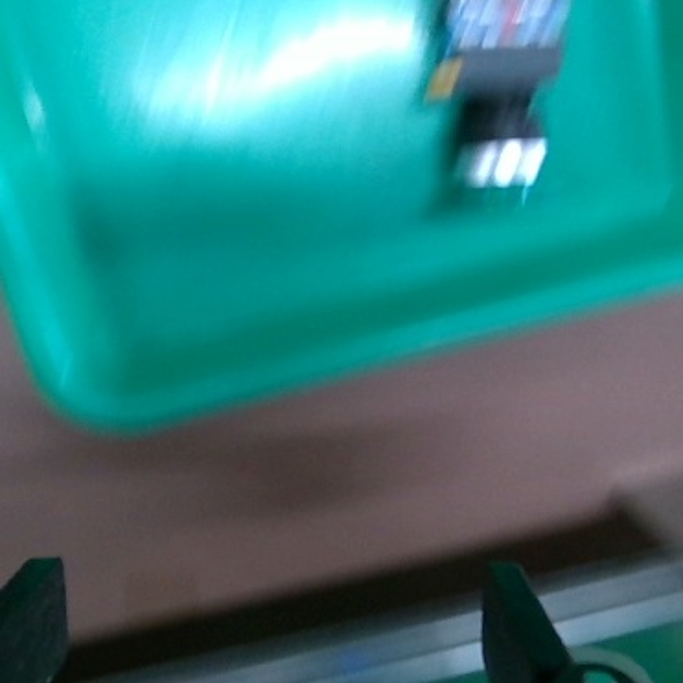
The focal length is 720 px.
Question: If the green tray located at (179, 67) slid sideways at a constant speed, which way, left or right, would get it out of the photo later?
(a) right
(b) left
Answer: a

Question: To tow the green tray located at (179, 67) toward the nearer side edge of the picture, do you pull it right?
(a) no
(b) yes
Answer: a

